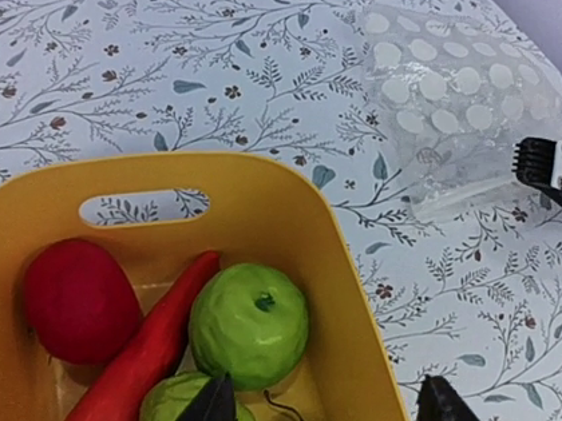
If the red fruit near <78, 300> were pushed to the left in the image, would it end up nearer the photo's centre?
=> No.
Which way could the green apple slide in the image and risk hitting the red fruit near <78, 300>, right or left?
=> Left.
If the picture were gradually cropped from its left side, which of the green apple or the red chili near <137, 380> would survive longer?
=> The green apple.
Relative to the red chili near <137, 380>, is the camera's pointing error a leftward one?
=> No.
